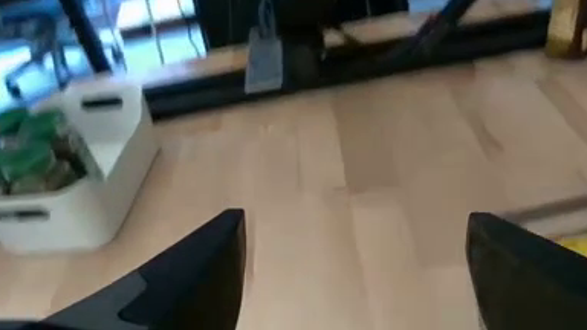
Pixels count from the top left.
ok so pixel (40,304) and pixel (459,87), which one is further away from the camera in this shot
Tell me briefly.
Pixel (459,87) lies farther out.
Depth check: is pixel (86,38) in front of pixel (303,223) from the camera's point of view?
no
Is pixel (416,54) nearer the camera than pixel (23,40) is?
yes
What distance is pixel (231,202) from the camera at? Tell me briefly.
That's 51.2 centimeters.
